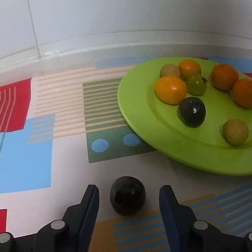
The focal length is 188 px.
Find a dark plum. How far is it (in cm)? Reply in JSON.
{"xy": [128, 195], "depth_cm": 12.0}
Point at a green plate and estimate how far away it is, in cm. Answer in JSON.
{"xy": [204, 161], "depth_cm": 14.2}
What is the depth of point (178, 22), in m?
0.25
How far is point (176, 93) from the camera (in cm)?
19.5
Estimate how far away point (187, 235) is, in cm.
7.2
